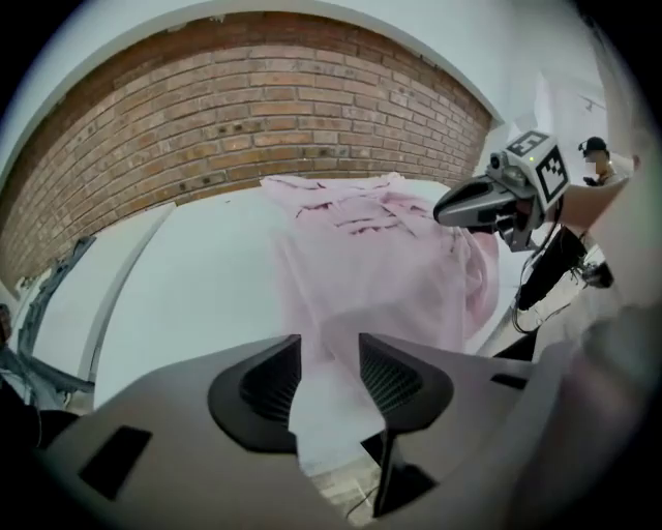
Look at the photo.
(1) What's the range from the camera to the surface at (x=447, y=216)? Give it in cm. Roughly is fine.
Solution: The camera is 16 cm from the surface at (x=447, y=216).
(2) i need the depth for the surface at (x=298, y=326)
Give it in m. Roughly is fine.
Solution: Around 0.16 m.
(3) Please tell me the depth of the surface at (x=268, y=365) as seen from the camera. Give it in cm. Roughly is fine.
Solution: Around 6 cm.
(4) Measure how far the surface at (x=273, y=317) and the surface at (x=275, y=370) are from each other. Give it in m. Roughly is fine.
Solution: Straight line: 0.11 m.
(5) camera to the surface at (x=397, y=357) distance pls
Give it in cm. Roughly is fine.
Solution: I'd estimate 6 cm.
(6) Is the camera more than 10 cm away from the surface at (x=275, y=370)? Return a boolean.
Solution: false
